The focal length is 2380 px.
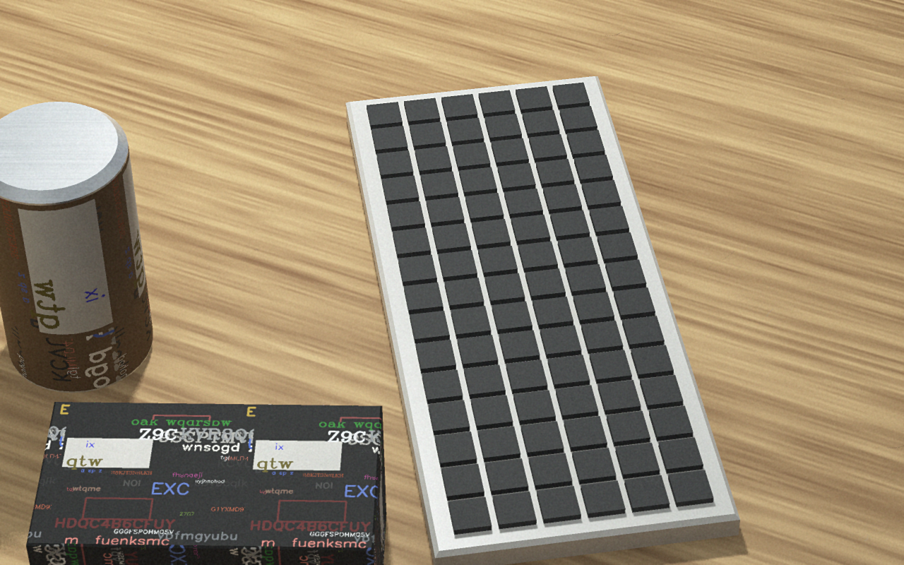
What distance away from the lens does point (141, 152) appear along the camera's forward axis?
1.194 m

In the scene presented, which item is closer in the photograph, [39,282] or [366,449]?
[366,449]

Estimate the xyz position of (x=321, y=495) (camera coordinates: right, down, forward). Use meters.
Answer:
(-0.051, 0.084, 0.937)

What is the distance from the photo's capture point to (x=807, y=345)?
1.092 meters

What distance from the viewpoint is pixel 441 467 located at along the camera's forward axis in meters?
1.020

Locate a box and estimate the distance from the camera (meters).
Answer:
[210,485], 0.941 meters

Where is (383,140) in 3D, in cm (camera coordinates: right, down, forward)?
(-3.4, -7.0, 117.3)

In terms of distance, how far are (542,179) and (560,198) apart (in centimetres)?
1.6

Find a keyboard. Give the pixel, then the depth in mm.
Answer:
(532, 328), 1080 mm

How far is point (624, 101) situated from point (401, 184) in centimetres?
14.1

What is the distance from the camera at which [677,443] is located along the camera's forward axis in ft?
3.366

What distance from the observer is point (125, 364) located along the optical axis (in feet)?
3.507

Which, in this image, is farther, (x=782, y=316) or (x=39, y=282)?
(x=782, y=316)

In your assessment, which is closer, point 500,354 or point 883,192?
point 500,354

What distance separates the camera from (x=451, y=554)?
98.8 centimetres

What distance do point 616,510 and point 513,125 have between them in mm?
254

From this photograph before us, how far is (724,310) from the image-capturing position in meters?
1.109

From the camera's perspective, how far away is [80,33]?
1264 mm

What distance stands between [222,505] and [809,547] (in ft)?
0.831
